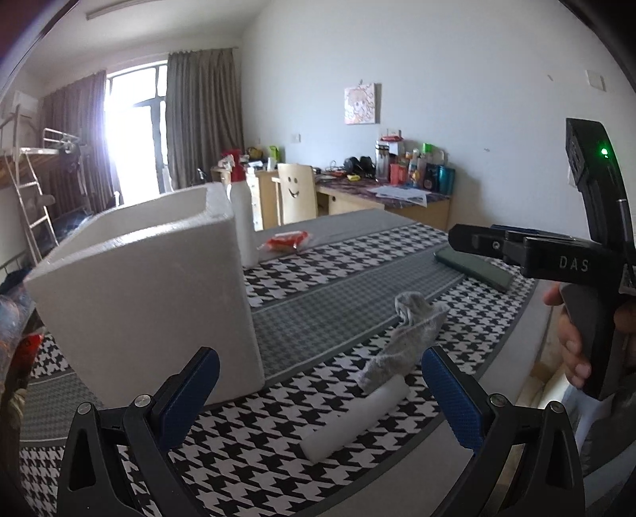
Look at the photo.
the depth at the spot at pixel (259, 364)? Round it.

19 cm.

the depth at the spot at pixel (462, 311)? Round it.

30 cm.

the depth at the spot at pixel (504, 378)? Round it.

20 cm.

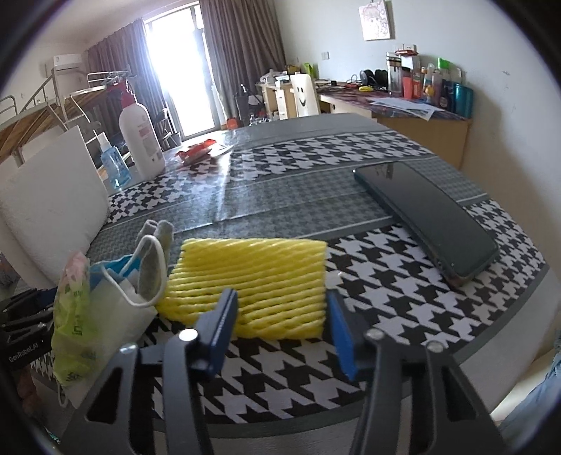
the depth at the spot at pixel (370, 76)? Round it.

85 cm.

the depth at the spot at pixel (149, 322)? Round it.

11 cm.

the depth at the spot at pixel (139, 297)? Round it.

11 cm.

